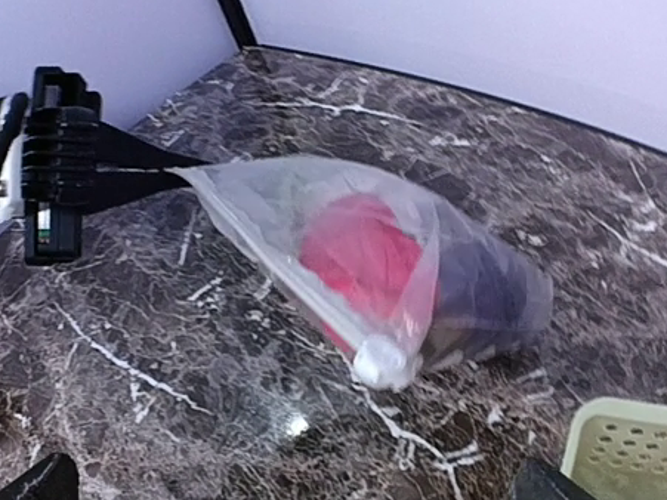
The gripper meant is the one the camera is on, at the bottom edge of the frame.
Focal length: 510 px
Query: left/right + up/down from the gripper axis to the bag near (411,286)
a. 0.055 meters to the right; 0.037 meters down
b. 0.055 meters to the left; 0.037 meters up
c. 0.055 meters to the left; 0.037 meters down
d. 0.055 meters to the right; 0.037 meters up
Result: a
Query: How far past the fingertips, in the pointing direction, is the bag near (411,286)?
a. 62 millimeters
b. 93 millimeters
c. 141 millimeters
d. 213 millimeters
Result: c
